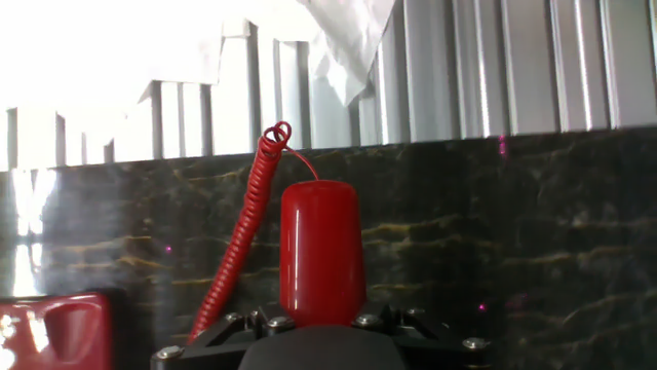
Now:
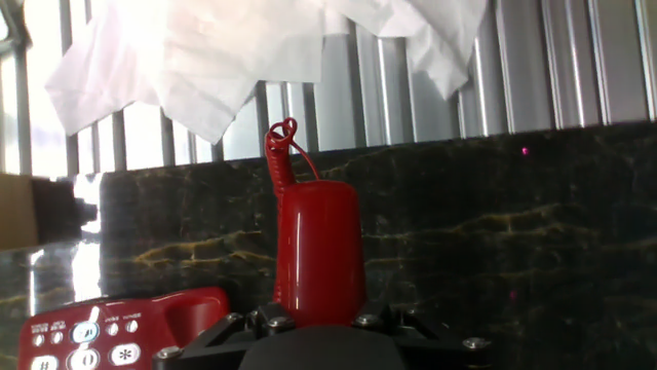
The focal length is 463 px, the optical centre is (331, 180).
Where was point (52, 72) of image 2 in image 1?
out of view
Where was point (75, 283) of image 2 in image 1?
out of view
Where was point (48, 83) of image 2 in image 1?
out of view
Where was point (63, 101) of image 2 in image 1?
out of view
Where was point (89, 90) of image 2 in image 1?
out of view
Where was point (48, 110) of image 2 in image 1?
out of view
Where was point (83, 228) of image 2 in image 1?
out of view
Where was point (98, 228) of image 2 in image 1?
out of view
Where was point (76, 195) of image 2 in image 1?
out of view
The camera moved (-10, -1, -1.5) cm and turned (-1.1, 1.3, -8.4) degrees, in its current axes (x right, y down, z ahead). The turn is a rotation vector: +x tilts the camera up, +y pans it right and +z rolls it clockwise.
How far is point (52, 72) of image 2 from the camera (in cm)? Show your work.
In image 1: out of view, so can't triangulate
Depth by eye ≈ 38.5 cm
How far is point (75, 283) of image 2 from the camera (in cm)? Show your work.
In image 1: out of view, so can't triangulate
Depth by eye ≈ 37.2 cm
